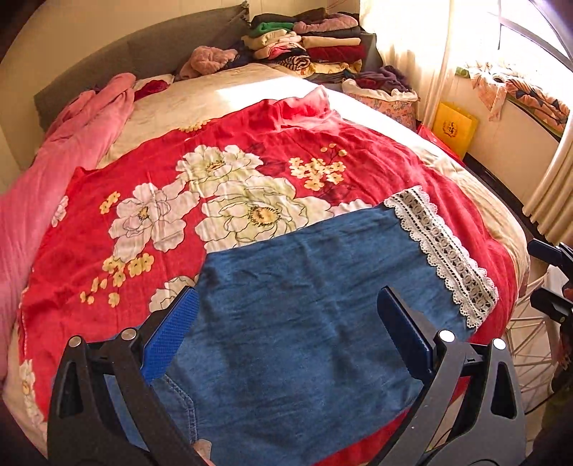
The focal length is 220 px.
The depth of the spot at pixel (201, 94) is 81.7 centimetres.
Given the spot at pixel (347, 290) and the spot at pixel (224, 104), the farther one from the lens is the spot at pixel (224, 104).
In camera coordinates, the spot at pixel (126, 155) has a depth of 41.7 centimetres.
